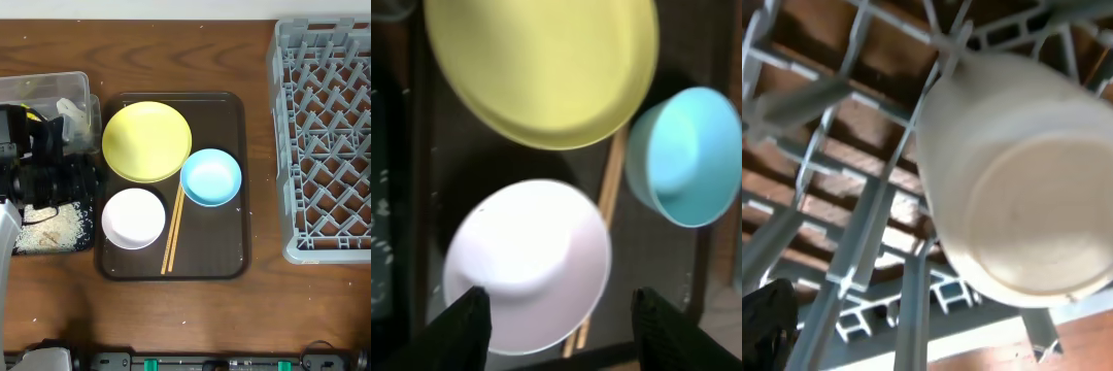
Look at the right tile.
the cup @ (1036, 179) target offset from the jaw tips (centimetres): right: 2.1 / up: 3.6 / forward: 0.8
